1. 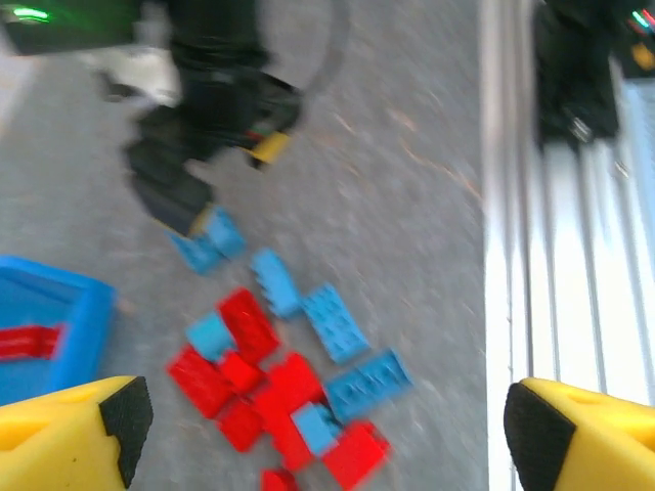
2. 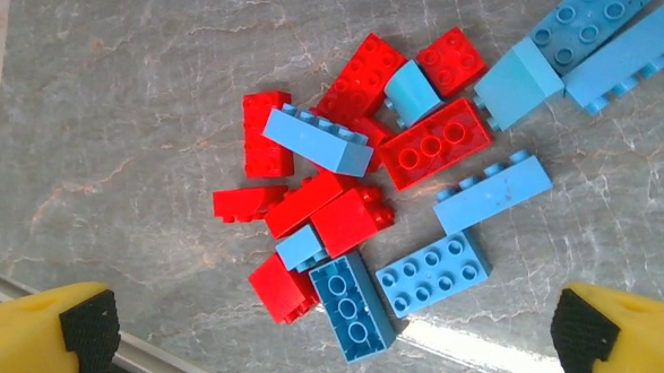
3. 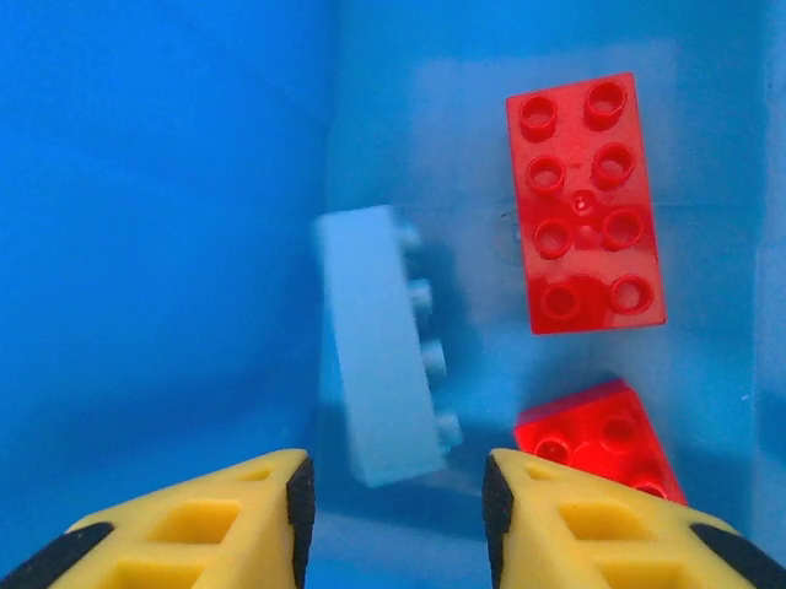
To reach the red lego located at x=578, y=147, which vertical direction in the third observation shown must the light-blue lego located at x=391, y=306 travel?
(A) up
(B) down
A
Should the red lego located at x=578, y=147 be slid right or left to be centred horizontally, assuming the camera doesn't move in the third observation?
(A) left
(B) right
A
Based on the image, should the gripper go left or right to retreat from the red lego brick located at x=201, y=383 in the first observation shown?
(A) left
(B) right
B
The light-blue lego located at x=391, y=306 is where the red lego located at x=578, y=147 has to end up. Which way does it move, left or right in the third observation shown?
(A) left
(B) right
A
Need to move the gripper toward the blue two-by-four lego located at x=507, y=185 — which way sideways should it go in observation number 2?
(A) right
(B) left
A
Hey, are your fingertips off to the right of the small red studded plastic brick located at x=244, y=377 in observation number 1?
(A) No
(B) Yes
B
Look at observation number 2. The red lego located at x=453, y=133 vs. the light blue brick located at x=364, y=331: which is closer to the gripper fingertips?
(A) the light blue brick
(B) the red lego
B
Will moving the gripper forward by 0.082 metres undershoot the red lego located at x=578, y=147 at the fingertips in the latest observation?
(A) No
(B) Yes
A
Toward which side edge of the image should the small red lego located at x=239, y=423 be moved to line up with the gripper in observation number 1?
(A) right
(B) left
A
